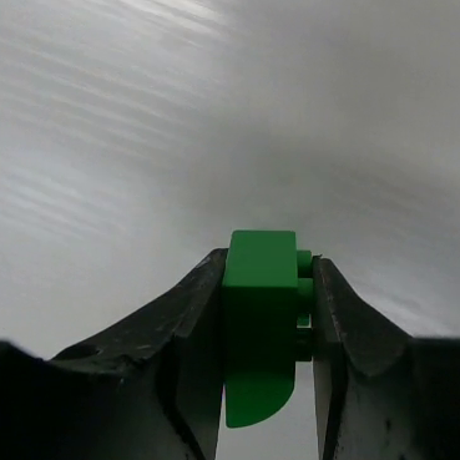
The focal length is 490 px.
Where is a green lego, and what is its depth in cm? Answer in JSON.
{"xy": [261, 307], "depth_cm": 12.3}
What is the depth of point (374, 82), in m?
0.170
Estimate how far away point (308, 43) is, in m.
0.164
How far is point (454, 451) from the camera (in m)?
0.033
